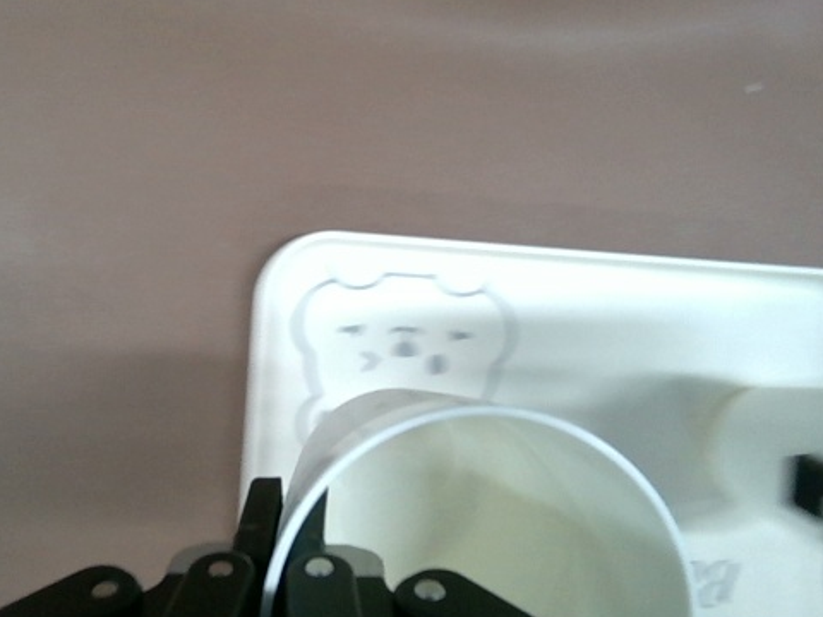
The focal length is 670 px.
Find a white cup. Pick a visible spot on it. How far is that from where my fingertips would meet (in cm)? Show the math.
Where the fingertips would meet: at (286, 541), depth ≈ 16.4 cm
White cup: at (499, 496), depth ≈ 19.1 cm
Ahead = object depth - fingertip depth = 19.1 - 16.4 = 2.7 cm
Right of the fingertips ≈ 6.0 cm
Down from the fingertips ≈ -0.3 cm
Distance = √(ahead² + right² + down²) = √(2.7² + 6.0² + (-0.3)²) = 6.6 cm
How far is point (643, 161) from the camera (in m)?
0.319
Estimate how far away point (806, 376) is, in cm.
32.5
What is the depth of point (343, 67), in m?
0.305
